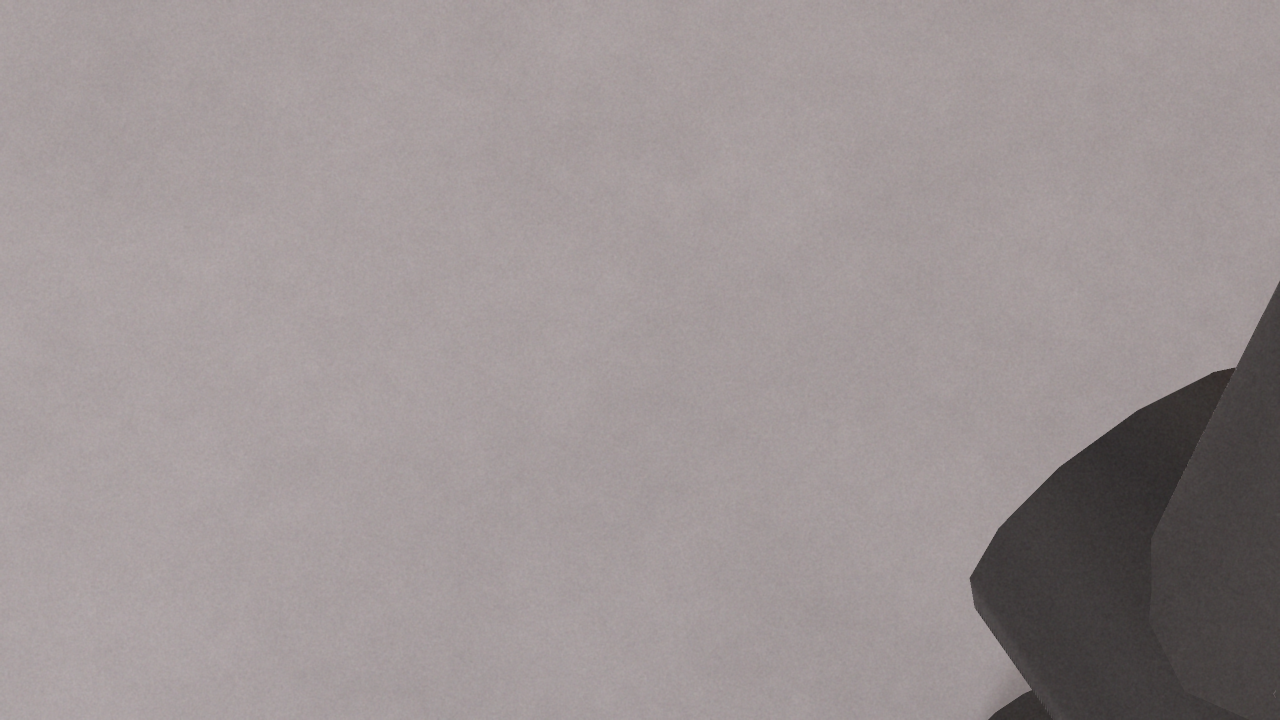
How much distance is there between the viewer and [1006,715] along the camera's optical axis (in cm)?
56.5

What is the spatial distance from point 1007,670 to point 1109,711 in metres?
0.19

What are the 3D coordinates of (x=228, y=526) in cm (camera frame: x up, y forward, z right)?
(-5.1, 63.7, -12.5)

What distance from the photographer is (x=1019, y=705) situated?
1.861ft

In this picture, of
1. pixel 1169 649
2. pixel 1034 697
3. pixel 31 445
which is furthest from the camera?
pixel 31 445

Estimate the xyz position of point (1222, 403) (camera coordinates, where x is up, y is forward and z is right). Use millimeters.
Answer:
(-8, 369, 103)

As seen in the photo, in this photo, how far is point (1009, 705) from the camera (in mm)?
569

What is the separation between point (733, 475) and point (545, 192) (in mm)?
125

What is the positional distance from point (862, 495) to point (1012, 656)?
19.0 centimetres

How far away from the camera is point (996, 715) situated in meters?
0.57

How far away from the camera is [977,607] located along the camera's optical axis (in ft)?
1.51

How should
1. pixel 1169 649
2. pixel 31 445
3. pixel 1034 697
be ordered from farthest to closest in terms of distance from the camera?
1. pixel 31 445
2. pixel 1034 697
3. pixel 1169 649

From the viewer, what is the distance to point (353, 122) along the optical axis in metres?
0.72

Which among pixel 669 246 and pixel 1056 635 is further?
pixel 669 246

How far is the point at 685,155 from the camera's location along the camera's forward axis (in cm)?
71.2

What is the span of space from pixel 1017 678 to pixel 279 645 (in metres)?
0.22

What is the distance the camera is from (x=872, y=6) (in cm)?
74.7

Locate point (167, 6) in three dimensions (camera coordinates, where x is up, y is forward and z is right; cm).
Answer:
(12.6, 75.0, -16.9)

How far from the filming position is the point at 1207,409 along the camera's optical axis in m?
0.42

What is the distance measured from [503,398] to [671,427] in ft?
0.18

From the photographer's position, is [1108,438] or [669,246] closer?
[1108,438]

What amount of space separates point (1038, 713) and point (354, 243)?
274mm
